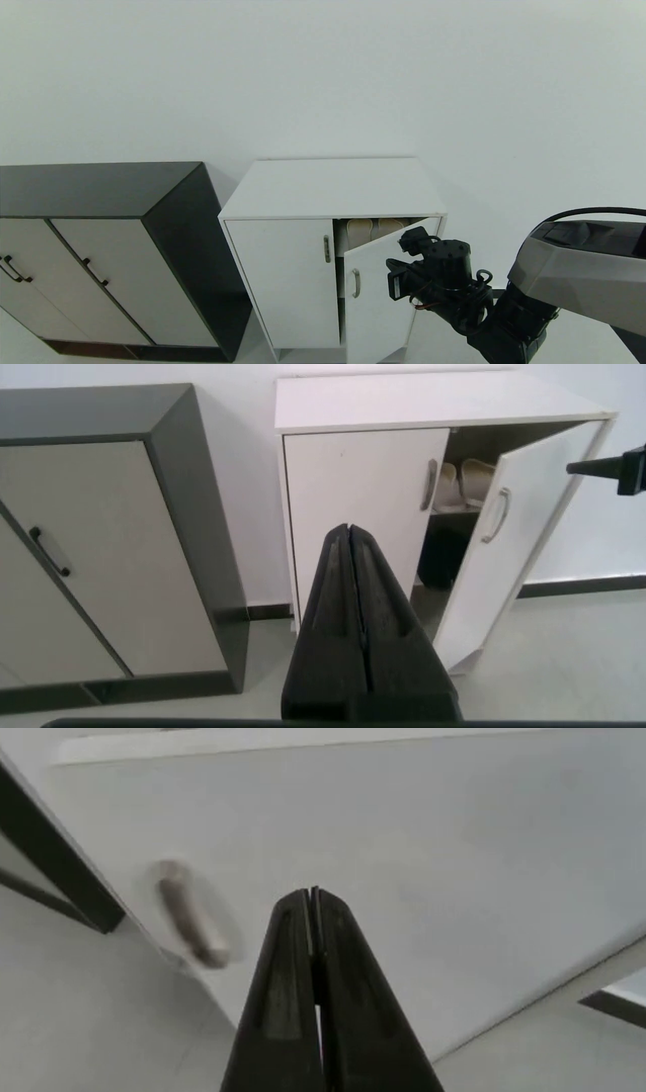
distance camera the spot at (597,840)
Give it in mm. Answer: The camera is 236 mm from the spot at (597,840).
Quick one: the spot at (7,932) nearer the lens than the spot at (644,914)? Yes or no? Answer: no
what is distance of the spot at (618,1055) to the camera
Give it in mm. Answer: It's about 898 mm away.
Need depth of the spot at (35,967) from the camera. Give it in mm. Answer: The depth is 1015 mm.
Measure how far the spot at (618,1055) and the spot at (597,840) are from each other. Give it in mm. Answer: Straight line: 853 mm.
